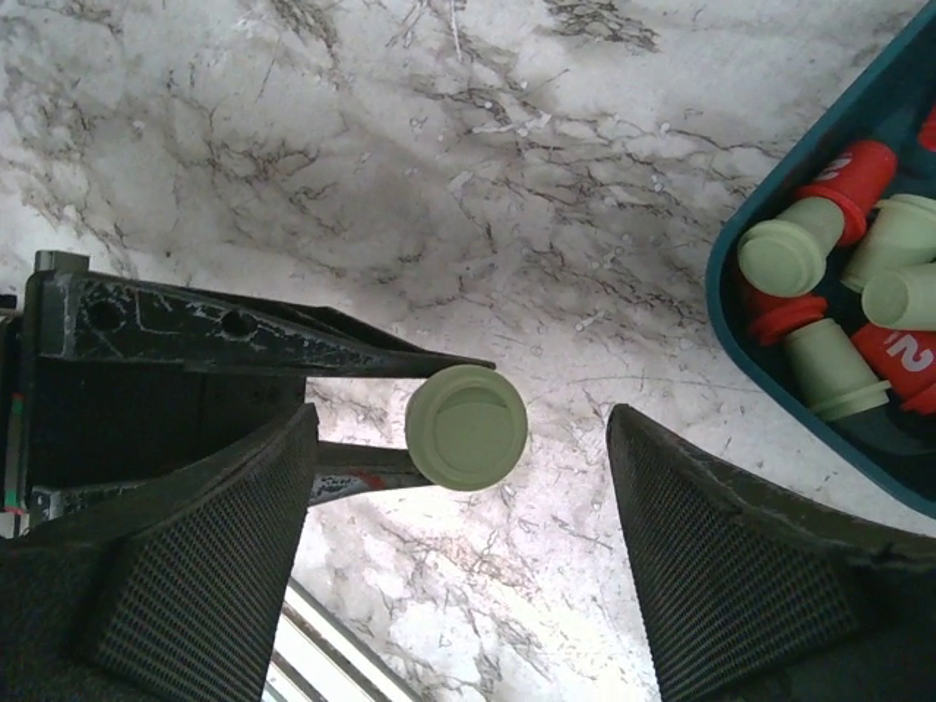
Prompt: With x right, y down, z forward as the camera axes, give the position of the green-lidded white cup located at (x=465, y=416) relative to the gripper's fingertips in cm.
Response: (0.4, -0.1, 1.3)

